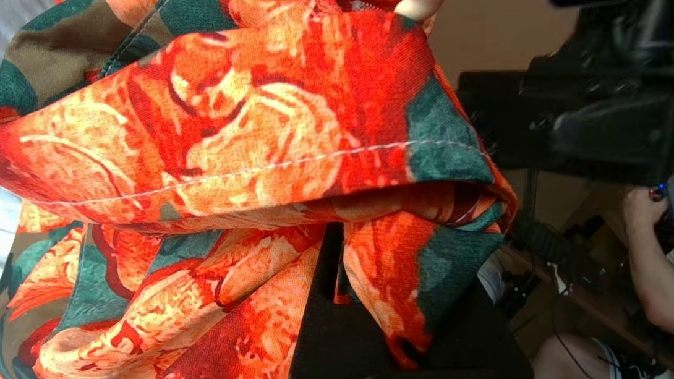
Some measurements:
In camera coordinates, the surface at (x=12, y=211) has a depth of 565 mm.
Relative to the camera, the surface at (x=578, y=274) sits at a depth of 1023 mm.
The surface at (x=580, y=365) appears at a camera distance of 1065 mm.
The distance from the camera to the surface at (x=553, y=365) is 1108 mm.
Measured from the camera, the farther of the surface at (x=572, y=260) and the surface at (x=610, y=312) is the surface at (x=572, y=260).
